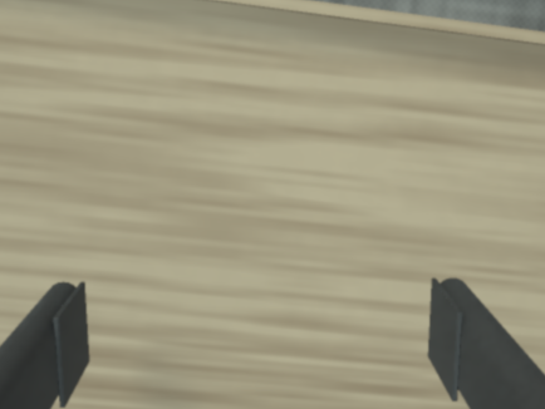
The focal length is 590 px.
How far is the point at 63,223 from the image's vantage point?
0.184 m

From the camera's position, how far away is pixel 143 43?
17.2 centimetres

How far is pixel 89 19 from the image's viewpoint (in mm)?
169

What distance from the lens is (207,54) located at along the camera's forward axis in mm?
174

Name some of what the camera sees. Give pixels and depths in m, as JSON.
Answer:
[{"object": "tray", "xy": [259, 220], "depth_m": 0.188}]

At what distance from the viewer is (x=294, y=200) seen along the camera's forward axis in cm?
18.7

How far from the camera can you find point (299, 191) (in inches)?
7.34
